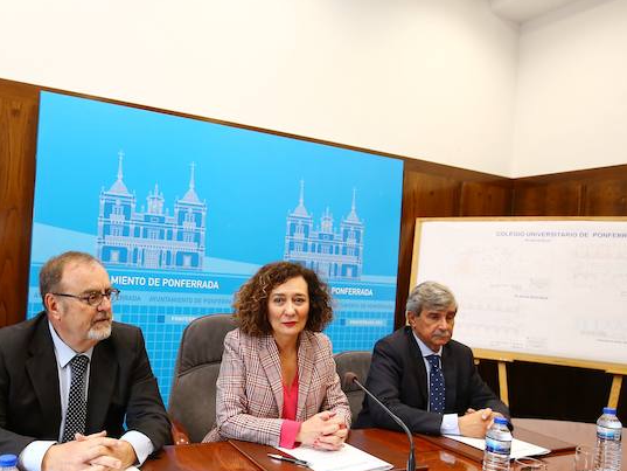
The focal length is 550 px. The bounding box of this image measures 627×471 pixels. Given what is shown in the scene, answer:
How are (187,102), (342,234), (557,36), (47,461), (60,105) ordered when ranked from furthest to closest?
(557,36)
(342,234)
(187,102)
(60,105)
(47,461)

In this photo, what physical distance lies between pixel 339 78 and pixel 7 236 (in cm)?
257

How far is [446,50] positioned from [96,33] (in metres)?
2.89

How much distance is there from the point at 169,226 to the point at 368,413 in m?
1.77

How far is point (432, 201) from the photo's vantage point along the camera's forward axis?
4685mm

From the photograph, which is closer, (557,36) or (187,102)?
(187,102)

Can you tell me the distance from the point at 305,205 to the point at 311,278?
5.76 feet

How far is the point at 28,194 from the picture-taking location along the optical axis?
2.91m

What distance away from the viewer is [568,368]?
4467 mm

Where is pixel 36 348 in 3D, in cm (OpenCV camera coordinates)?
(-85, 35, 158)

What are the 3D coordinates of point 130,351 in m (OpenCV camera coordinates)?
(-0.62, 0.39, 1.78)

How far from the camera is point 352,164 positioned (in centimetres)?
421

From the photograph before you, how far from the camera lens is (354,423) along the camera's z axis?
7.84ft

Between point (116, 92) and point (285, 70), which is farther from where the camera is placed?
point (285, 70)

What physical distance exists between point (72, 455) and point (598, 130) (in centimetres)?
465

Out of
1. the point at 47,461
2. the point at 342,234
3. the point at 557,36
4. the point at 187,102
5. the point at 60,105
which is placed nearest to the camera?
the point at 47,461

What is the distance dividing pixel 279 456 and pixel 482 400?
122 centimetres

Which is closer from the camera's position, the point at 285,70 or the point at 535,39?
the point at 285,70

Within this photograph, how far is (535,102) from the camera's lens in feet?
16.9

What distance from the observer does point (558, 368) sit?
4544mm

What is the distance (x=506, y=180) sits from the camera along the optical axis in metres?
5.17

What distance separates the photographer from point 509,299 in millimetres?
3966

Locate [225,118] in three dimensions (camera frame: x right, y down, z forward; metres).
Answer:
(-0.59, -0.77, 3.67)
